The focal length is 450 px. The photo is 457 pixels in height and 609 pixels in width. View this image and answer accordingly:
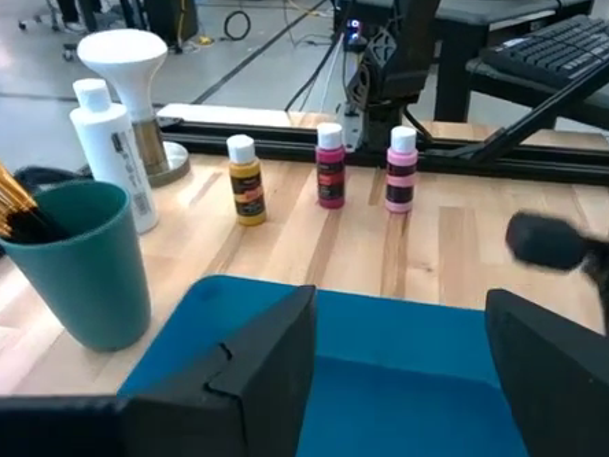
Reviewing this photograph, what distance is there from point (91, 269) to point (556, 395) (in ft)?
1.04

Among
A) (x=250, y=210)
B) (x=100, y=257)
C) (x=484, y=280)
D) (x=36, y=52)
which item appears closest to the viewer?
(x=100, y=257)

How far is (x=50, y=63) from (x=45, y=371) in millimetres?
4215

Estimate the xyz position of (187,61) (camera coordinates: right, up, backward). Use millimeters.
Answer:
(-969, 1411, -3883)

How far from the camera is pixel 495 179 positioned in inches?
22.54

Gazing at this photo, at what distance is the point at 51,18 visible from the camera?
4.75m

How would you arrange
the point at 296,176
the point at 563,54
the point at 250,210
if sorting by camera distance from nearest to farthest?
the point at 250,210, the point at 296,176, the point at 563,54

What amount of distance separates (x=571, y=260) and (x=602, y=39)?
0.77 meters

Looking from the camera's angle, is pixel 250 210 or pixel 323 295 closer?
pixel 323 295

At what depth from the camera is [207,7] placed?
16.875 feet

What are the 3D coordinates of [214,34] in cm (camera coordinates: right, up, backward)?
(-84.7, 186.6, -440.9)

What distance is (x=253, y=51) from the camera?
4.02 meters

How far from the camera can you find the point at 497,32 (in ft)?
2.59

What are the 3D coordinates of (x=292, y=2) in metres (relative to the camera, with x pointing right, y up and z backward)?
(-0.124, 2.728, -5.383)

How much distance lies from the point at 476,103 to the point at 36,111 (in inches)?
121.29

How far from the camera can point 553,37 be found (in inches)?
30.62

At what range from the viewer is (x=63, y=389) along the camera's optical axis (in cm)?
36.1

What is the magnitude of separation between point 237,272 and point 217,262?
0.03 meters

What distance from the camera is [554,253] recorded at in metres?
0.27

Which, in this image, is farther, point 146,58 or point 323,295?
point 146,58

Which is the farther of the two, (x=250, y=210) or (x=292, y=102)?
(x=292, y=102)

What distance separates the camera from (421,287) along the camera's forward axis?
420 mm

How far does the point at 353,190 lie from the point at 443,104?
44.5 centimetres
